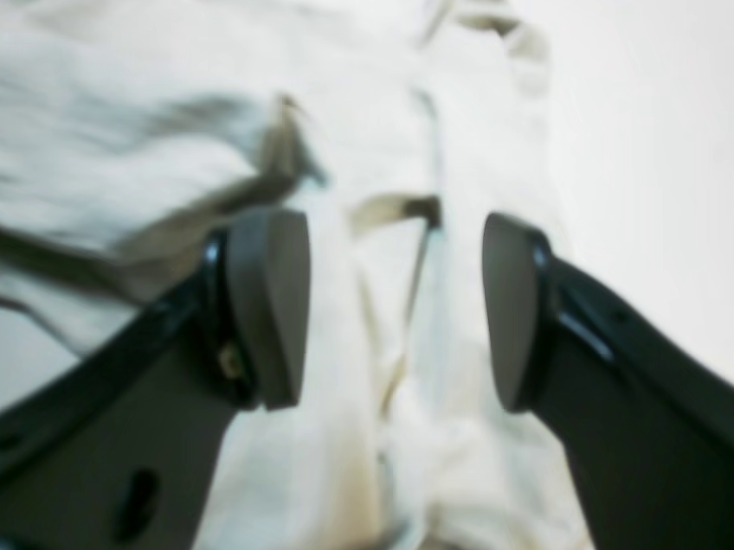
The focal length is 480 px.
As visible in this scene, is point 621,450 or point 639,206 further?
point 639,206

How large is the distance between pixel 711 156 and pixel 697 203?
33mm

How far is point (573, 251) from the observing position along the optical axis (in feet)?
0.798

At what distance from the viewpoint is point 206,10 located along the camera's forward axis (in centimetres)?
29.5

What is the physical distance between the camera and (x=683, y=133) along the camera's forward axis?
265 millimetres

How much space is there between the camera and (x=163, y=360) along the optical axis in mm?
75

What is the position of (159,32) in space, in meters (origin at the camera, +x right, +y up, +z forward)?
(-0.122, 0.144, 0.289)

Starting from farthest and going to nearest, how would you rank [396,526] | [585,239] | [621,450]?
[585,239] → [396,526] → [621,450]

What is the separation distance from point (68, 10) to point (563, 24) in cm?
29.9

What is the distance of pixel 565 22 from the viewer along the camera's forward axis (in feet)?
0.954

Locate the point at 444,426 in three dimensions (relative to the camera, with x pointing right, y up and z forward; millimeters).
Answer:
(35, -69, 212)

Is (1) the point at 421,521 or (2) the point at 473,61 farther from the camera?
(2) the point at 473,61

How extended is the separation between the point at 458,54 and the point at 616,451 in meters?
0.266

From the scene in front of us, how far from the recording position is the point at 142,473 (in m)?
0.070

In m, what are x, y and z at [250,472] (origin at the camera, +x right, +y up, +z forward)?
(-0.049, -0.084, 0.204)

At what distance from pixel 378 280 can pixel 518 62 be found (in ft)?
0.535

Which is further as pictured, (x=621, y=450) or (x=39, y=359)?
(x=39, y=359)

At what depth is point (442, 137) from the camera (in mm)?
257

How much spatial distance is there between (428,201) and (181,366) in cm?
18.6

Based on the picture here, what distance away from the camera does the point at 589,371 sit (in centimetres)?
7.5

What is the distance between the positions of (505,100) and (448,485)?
0.208m

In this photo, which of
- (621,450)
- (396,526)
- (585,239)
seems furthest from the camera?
(585,239)

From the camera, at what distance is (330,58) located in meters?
0.280
